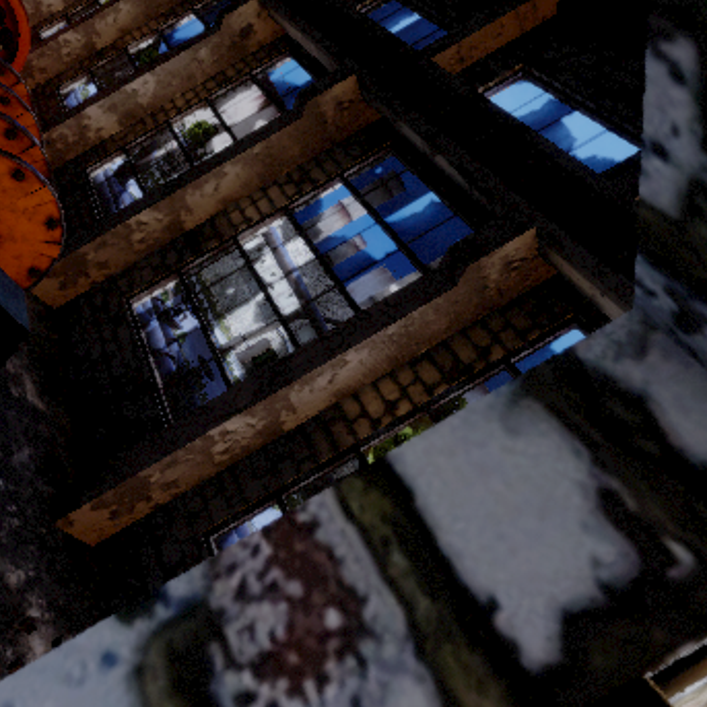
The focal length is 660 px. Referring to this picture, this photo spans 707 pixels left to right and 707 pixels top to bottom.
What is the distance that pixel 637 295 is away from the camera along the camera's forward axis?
2.59 feet

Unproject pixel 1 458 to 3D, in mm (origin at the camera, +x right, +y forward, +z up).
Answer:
(-3981, 7081, -1161)

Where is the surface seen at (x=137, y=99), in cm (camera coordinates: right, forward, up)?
(-471, 1332, 549)

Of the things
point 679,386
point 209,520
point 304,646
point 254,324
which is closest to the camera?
point 304,646

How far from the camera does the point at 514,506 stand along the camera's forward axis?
73 cm

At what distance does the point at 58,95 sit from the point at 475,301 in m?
13.0

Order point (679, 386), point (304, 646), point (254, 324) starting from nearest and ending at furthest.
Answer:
1. point (304, 646)
2. point (679, 386)
3. point (254, 324)

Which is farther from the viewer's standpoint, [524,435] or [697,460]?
[524,435]

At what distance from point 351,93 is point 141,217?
4.04 meters

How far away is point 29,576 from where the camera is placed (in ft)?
21.7

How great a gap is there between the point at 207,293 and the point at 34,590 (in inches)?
1486

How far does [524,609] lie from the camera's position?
26.5 inches

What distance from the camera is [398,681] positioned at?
2.18 feet

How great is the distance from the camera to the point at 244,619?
0.73 metres

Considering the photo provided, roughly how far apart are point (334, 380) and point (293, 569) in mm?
7244

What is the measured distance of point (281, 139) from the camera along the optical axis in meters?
10.6

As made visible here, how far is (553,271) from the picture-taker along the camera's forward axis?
27.7ft

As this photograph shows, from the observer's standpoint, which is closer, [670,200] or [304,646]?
[670,200]

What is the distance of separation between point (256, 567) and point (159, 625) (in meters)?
0.13

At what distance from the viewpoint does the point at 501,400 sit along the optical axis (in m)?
0.79

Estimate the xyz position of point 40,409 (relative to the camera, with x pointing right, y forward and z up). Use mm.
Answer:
(-4342, 8686, -742)

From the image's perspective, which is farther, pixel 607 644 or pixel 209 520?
pixel 209 520

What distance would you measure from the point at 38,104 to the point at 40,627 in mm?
13856
